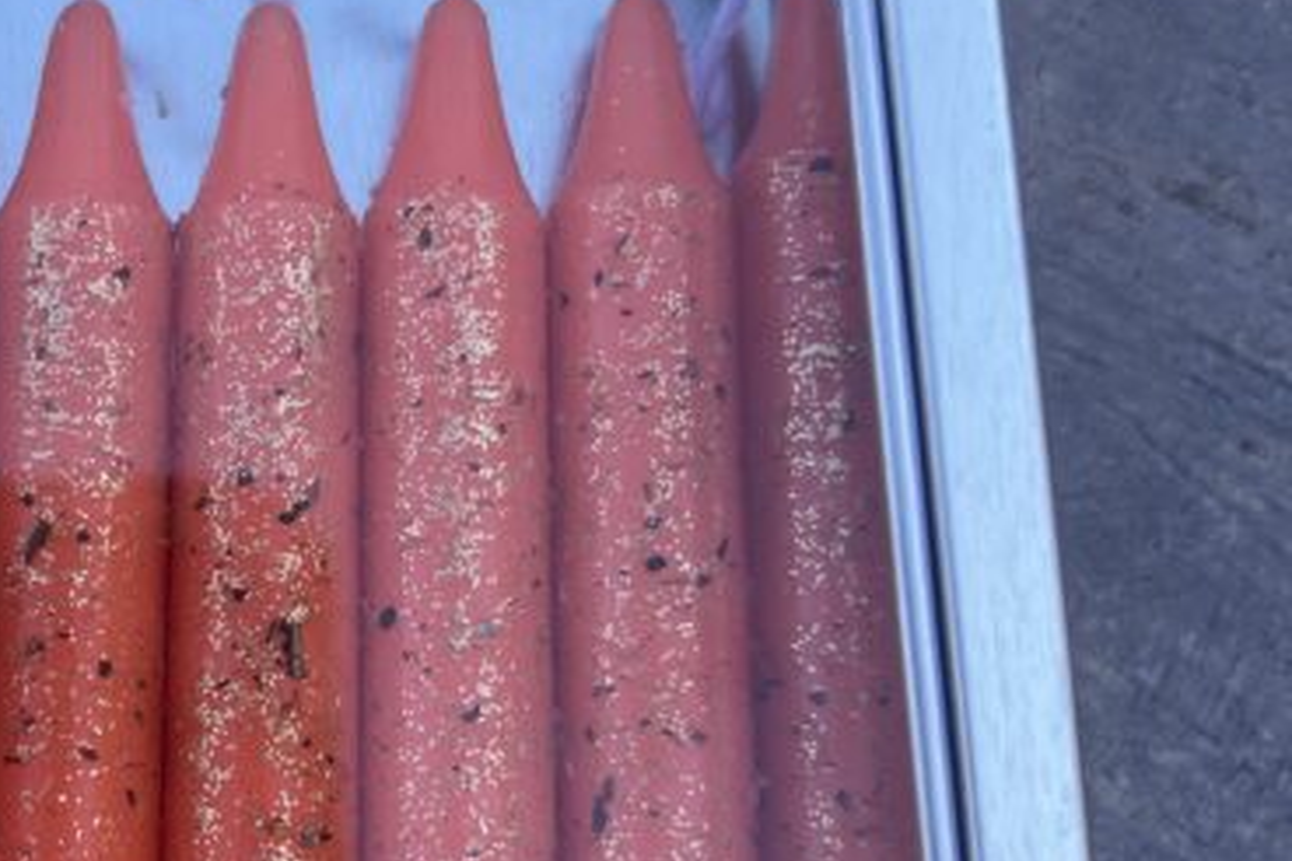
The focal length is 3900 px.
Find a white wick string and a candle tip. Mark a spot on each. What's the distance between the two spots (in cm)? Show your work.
White wick string: at (726, 50), depth ≈ 25.0 cm
Candle tip: at (82, 117), depth ≈ 24.4 cm
Difference in the image plane ≈ 4.1 cm
Depth difference = 25.0 − 24.4 = 0.6 cm
Total distance = √(difference in the image plane² + depth difference²) = √(4.1² + 0.6²) = 4.1 cm
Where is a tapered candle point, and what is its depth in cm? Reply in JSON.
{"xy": [803, 68], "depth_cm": 24.1}
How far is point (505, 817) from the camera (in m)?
0.234
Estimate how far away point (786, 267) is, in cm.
23.9
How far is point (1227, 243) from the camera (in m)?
0.269
